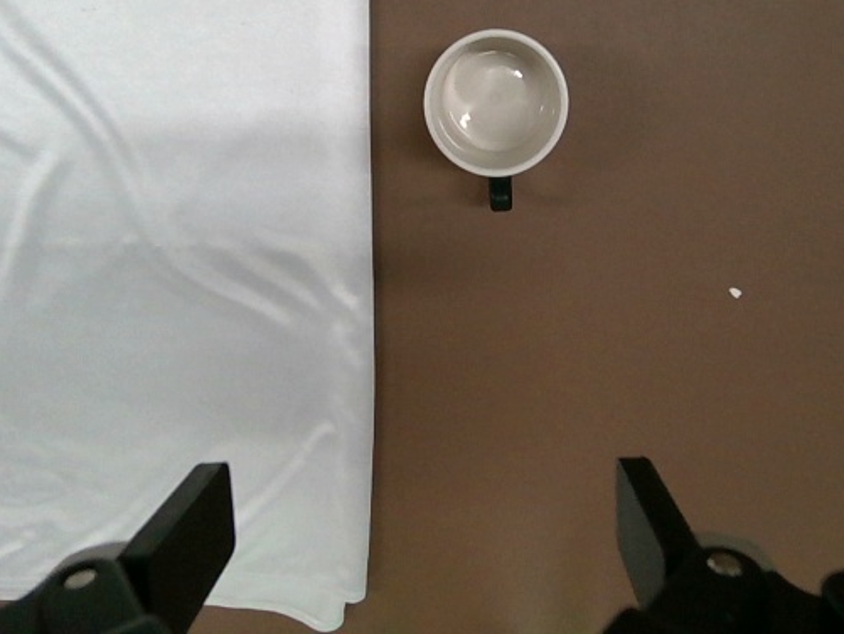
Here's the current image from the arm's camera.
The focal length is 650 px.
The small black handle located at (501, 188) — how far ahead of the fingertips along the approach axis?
about 31.4 centimetres
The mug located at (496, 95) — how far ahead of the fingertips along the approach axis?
about 36.1 centimetres
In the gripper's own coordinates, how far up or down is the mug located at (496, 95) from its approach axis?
12.5 centimetres up
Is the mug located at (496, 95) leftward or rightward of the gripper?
right
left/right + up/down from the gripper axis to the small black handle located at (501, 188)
3.7 centimetres to the right, 5.5 centimetres up
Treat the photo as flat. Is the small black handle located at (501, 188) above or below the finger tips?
above
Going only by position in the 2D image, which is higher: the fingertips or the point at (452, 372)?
the point at (452, 372)
